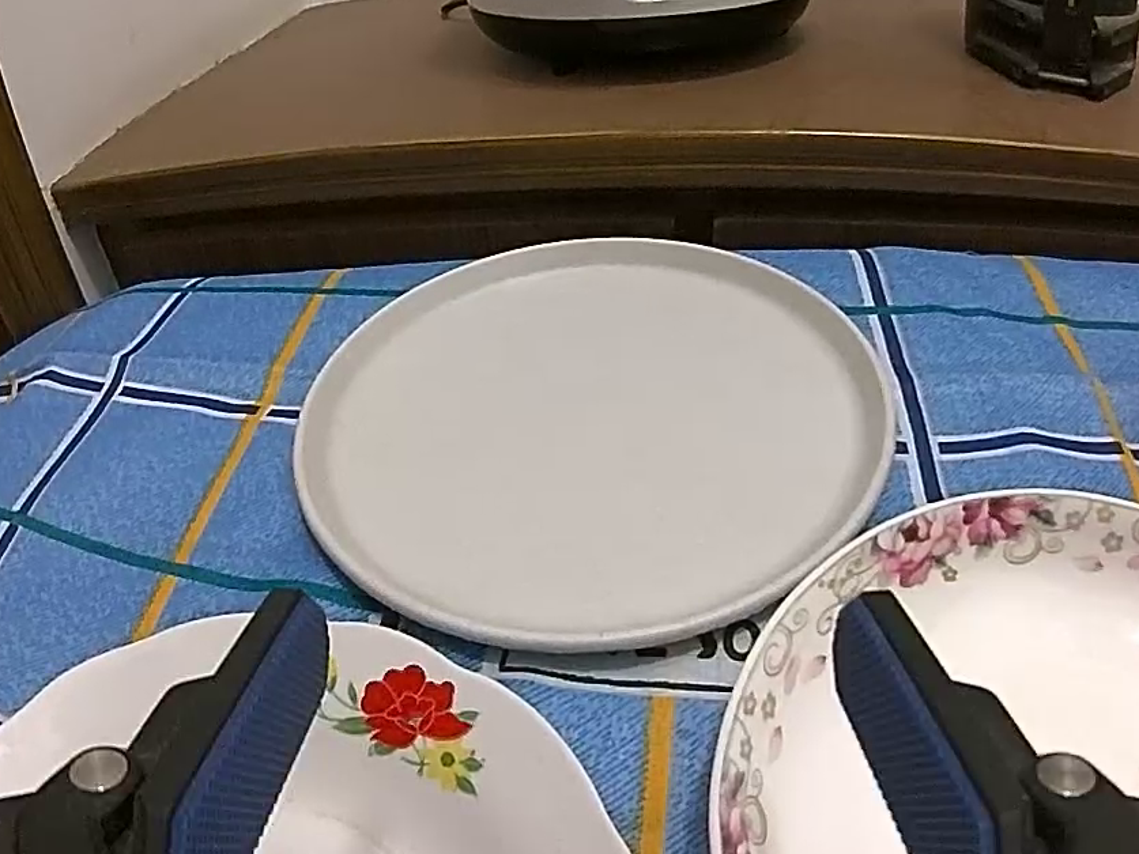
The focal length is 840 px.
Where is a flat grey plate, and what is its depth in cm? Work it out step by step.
Location: (596, 437)
Edge pixels: (294, 467), (900, 425)
Size in the image = sqrt((900 - 294)**2 + (467 - 425)**2) = 607 px
Real size ~ 19.9 cm
Distance = focal length * real size / size in the image = 840 * 19.9 / 607 = 27.5 cm
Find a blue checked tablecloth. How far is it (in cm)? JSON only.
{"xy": [89, 450], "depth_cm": 29.2}
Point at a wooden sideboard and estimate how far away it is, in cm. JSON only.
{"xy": [843, 138], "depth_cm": 35.8}
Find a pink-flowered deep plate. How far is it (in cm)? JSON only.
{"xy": [1112, 668], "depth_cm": 18.1}
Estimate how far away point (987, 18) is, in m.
0.424
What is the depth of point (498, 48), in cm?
51.0
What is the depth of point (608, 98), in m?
0.413
